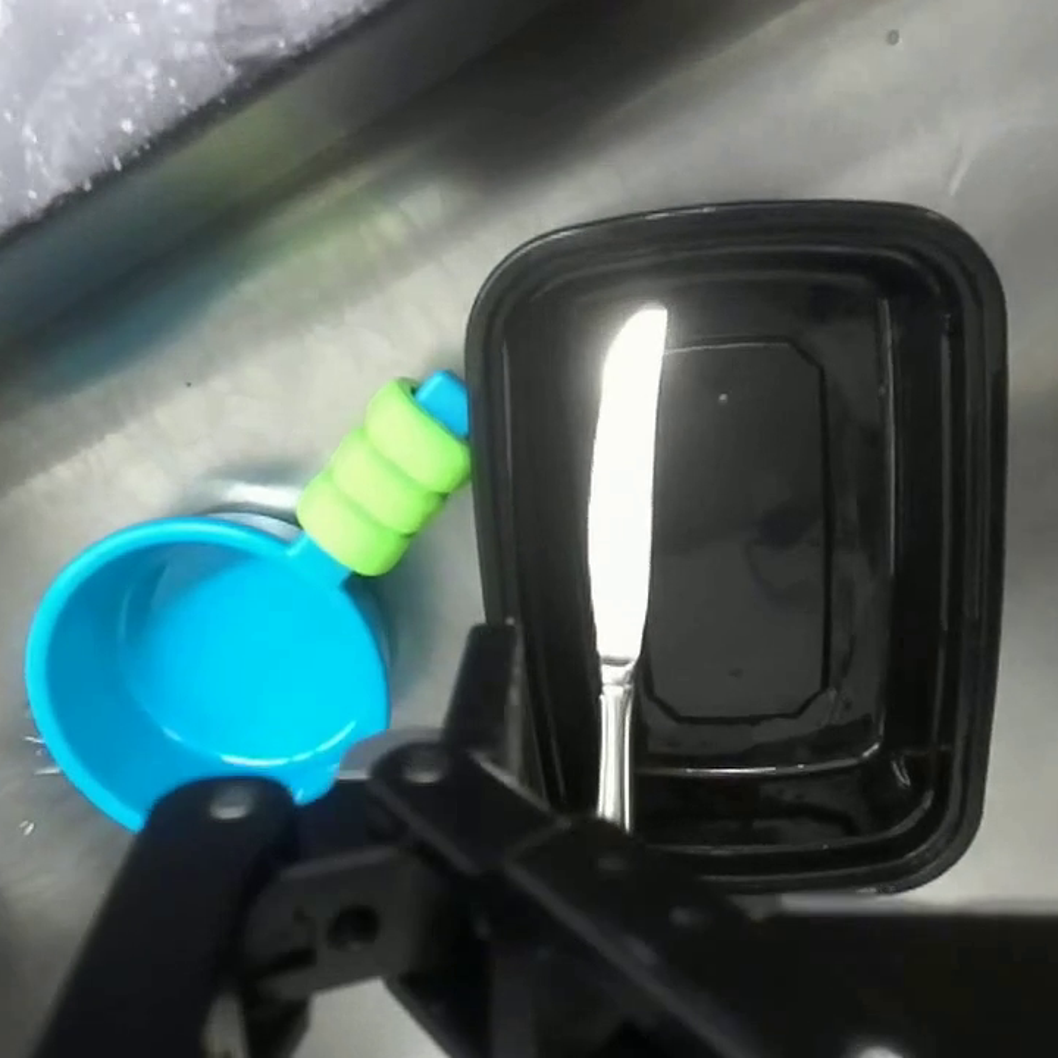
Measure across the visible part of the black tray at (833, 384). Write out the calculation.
True span ≈ 15.8 cm
Edge pixels: (481, 549), (1001, 543)
Apparent span = √((1001 - 481)² + (549 - 543)²) = 520 px
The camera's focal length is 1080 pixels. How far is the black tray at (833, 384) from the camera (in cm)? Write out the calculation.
Distance = focal length × true span / apparent span = 1080 × 15.8 / 520 = 32.8 cm
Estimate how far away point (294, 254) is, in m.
0.336
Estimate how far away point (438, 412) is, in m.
0.316
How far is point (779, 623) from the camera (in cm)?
36.9
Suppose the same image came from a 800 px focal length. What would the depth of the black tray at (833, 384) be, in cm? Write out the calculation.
Distance = focal length × true span / apparent span = 800 × 15.8 / 520 = 24.3 cm
